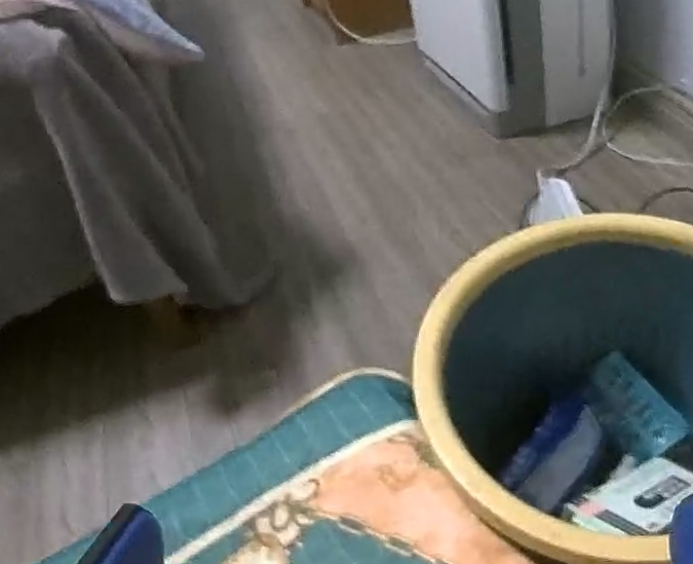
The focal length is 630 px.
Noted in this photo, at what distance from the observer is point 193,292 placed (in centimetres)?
79.0

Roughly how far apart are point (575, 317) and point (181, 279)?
44.4 cm

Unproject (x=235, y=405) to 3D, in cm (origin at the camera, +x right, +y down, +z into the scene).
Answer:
(-13.2, 14.2, 72.5)

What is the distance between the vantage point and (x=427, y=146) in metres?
1.063

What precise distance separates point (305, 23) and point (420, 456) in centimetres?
163.8

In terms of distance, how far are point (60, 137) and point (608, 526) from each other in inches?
23.63

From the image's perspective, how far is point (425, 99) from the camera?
119.6cm

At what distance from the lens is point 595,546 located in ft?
0.840

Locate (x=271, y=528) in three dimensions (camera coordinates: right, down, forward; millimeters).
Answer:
(-44, 135, 330)

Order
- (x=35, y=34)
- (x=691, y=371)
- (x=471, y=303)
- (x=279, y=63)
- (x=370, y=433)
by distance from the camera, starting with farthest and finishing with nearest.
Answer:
(x=279, y=63) > (x=35, y=34) > (x=691, y=371) > (x=471, y=303) > (x=370, y=433)

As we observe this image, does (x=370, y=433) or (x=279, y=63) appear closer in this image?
(x=370, y=433)

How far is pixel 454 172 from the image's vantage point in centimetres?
98.8

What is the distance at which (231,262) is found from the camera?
93.4 centimetres

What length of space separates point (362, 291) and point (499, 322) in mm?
402

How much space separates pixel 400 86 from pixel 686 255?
95.8 centimetres

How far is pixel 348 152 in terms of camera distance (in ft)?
3.615

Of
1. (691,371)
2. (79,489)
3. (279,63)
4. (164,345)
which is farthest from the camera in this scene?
(279,63)

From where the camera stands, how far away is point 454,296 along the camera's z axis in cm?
39.7

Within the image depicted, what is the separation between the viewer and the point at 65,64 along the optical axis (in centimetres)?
56.8

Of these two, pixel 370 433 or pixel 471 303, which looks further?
pixel 471 303

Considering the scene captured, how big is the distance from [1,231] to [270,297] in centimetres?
36.9

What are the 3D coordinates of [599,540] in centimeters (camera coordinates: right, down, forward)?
(11.5, 11.9, 25.8)

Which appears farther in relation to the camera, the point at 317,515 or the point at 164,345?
the point at 164,345
